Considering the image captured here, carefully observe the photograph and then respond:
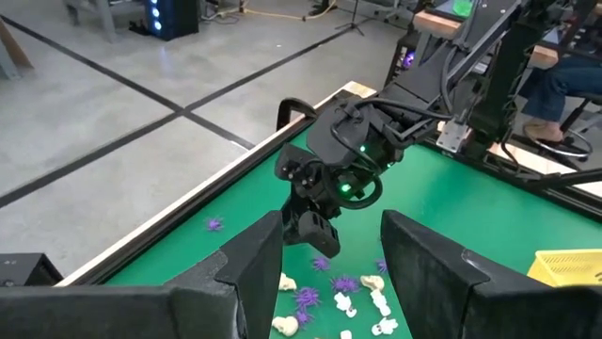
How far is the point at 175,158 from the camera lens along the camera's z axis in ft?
5.889

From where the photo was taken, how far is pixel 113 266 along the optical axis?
414 millimetres

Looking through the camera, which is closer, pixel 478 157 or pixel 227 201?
pixel 227 201

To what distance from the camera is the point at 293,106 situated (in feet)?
2.494

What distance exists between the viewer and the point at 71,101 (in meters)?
2.081

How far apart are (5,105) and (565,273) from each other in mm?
2839

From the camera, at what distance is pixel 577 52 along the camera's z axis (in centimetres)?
158.7

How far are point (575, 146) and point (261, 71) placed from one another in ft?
8.214

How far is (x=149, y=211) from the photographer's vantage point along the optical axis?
4.856 feet

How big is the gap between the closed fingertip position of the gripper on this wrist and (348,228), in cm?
43.9

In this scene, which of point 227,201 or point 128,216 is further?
point 128,216

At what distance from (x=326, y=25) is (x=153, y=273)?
4.324 meters

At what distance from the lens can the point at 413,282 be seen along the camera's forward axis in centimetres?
8.1

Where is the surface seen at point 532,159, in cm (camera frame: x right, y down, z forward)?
(57.1, -3.2, 75.2)

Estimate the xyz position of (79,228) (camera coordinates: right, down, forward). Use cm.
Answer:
(-101.4, 25.3, 135.7)

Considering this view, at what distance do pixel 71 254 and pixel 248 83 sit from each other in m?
1.838

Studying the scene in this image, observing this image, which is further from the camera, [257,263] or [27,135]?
[27,135]

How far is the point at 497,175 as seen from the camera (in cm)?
69.9

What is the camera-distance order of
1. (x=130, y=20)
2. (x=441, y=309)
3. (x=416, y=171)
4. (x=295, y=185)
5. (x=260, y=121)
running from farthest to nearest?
(x=130, y=20) > (x=260, y=121) > (x=416, y=171) > (x=295, y=185) > (x=441, y=309)

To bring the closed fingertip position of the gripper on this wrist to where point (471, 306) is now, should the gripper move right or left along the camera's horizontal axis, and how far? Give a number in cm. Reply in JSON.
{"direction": "right", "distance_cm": 2.2}

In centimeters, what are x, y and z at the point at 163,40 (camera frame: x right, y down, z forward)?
(-144.6, -135.5, 309.4)

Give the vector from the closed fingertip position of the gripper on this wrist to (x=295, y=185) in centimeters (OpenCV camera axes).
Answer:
(-2.1, -0.1, 28.9)

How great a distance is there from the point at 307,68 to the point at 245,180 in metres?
2.656

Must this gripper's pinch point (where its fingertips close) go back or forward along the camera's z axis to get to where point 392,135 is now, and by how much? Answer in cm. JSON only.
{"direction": "forward", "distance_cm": 23.0}

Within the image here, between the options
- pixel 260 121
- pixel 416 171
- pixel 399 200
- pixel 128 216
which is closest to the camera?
pixel 399 200

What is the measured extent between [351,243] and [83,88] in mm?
2530

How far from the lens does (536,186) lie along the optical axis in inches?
26.31
